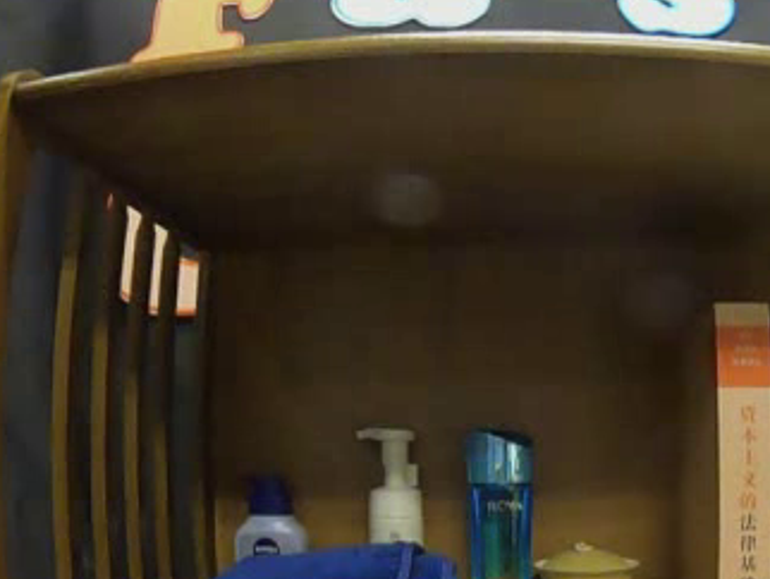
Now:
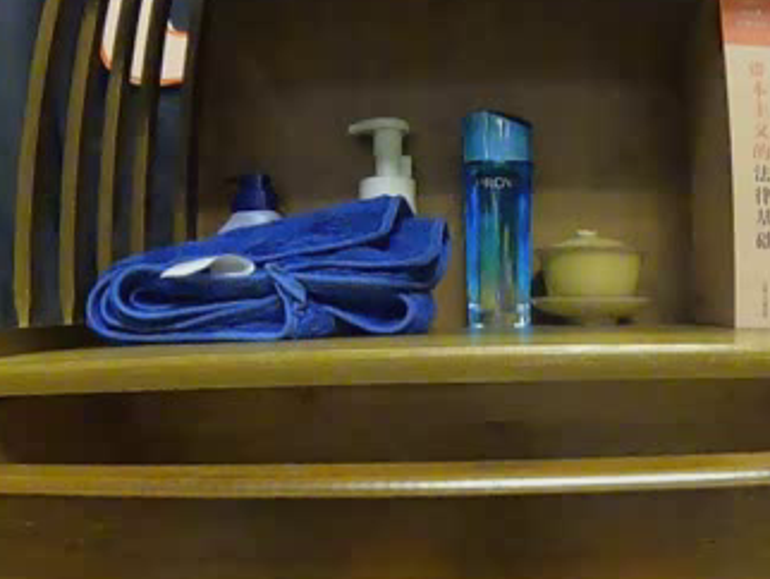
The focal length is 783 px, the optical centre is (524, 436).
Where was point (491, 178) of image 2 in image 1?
[494, 500]
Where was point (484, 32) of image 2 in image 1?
[485, 323]
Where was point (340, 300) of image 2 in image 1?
out of view
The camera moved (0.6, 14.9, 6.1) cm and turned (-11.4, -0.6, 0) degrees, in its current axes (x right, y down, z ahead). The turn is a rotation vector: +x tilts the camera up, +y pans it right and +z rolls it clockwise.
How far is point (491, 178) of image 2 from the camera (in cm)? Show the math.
In image 1: (494, 500)
Lens distortion: too large to triangulate
Estimated depth ≈ 55.0 cm
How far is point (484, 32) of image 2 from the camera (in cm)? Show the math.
In image 1: (485, 323)
Lens distortion: too large to triangulate
Estimated depth ≈ 58.7 cm
